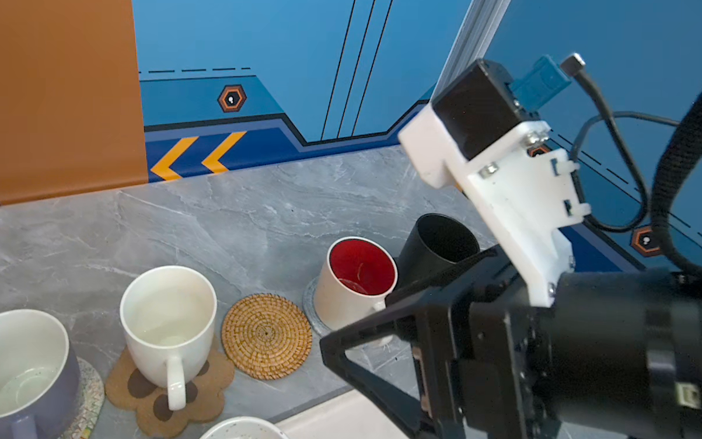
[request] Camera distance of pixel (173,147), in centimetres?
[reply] 58.8
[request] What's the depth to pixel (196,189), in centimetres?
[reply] 59.1
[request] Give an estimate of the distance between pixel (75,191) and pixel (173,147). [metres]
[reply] 0.157
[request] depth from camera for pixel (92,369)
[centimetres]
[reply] 36.1
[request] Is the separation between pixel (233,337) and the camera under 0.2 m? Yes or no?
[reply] no
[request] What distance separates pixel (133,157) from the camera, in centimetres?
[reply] 55.8
